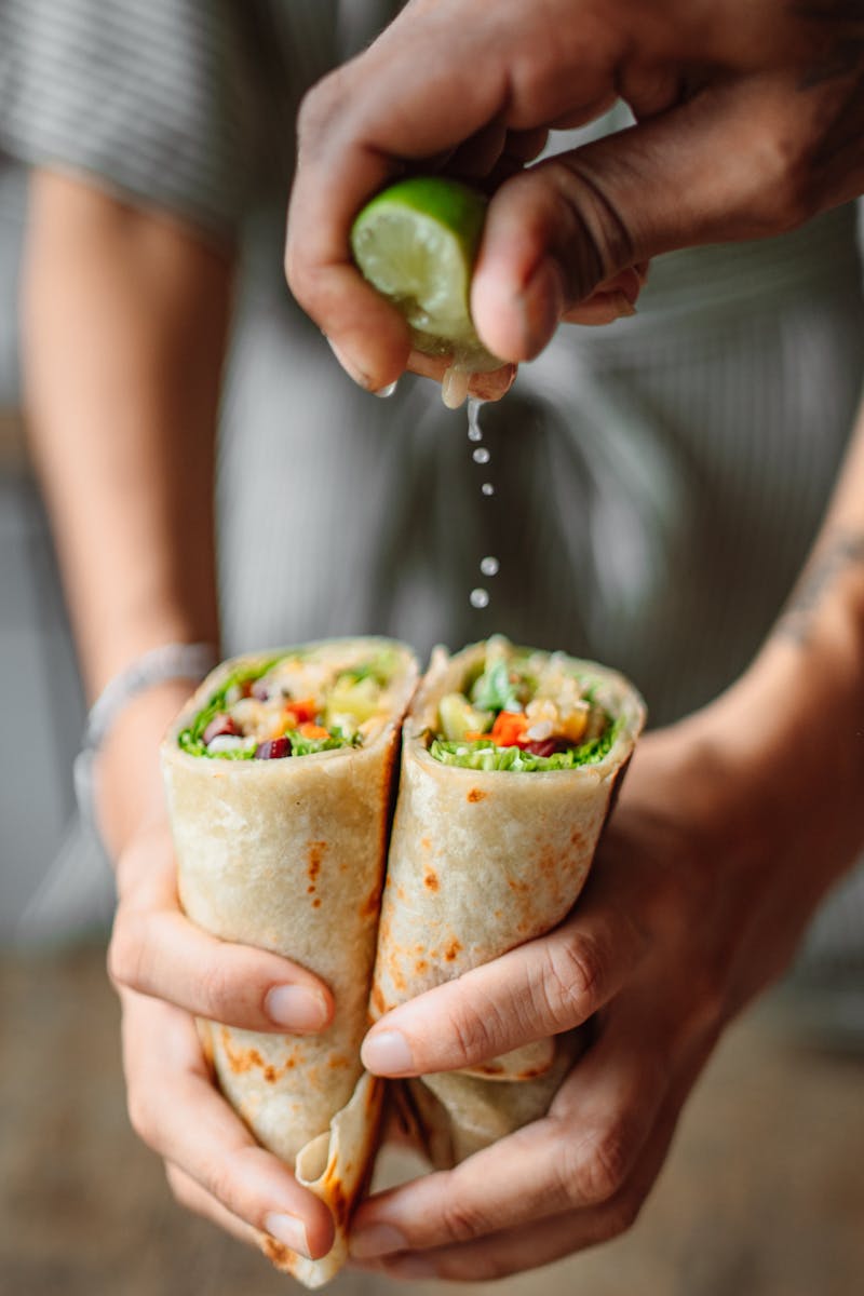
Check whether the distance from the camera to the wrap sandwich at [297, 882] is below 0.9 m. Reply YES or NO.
YES
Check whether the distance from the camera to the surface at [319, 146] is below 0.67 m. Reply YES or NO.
YES
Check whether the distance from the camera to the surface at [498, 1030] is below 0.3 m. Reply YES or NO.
NO
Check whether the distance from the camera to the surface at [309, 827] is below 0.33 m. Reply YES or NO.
NO
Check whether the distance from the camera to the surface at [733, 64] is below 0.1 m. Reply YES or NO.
NO
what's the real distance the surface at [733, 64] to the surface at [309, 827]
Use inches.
Roughly 8 in
